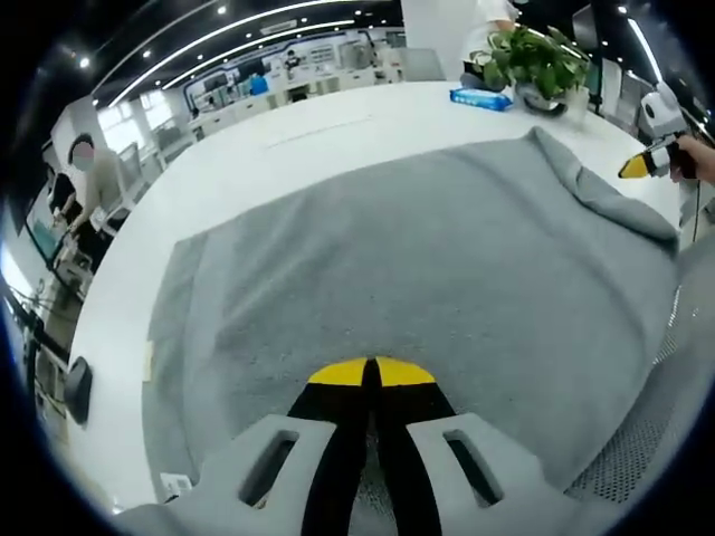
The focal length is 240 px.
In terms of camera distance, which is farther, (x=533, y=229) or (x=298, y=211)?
(x=298, y=211)

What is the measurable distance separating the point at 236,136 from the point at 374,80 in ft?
7.78

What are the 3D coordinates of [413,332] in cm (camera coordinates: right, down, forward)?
(2.8, 4.2, 13.3)

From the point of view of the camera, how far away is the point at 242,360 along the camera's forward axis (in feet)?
0.43

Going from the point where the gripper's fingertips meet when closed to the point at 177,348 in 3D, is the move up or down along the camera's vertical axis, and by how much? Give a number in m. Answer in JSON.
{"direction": "down", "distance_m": 0.022}

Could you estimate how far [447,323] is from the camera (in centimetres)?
13.3

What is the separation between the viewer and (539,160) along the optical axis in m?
0.26

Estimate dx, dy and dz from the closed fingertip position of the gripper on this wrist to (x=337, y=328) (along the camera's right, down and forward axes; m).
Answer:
(-0.015, -0.009, 0.017)

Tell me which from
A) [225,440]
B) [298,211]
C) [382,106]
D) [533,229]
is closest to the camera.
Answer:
[225,440]

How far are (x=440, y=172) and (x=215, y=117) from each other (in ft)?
8.81

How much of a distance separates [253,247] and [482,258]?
0.649 ft

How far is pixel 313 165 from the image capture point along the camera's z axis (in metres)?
0.30

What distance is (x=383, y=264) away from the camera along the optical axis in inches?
6.70

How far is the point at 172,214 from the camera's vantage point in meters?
0.31

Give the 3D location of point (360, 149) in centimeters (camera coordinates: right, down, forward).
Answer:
(-0.9, -16.5, 32.3)

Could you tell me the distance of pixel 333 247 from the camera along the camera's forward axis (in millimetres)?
189

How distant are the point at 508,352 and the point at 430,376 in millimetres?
62

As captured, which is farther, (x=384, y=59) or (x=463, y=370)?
(x=384, y=59)

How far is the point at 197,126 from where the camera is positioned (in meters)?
1.75

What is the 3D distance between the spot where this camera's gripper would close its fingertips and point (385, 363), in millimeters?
27

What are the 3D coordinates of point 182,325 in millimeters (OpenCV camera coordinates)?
(-160, 56, 154)

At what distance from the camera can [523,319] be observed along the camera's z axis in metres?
0.12

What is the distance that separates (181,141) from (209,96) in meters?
3.49

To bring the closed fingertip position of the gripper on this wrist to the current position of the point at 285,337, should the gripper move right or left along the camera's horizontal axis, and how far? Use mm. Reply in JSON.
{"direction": "left", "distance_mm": 49}

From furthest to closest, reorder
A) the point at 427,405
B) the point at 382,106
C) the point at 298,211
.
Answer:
the point at 382,106, the point at 298,211, the point at 427,405

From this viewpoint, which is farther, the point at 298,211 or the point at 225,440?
the point at 298,211

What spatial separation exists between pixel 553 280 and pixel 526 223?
0.06 metres
